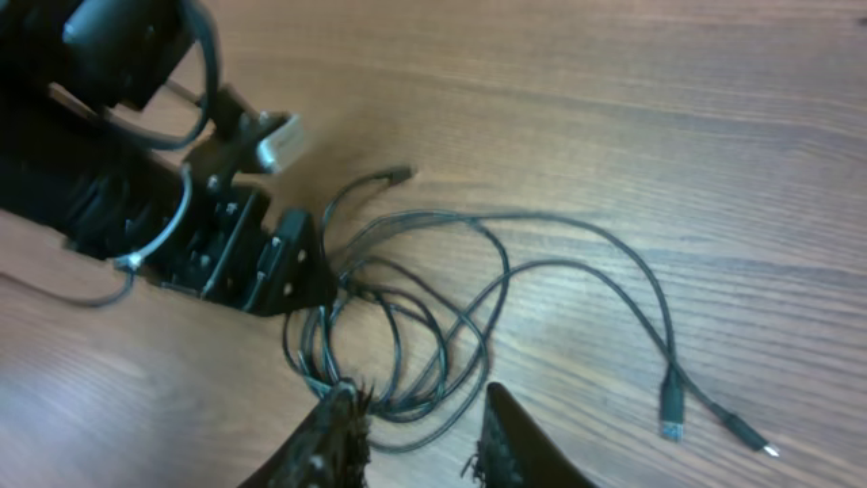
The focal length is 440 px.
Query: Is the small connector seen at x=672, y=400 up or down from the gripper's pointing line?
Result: down
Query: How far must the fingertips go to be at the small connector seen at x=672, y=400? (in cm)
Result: approximately 28.3 centimeters
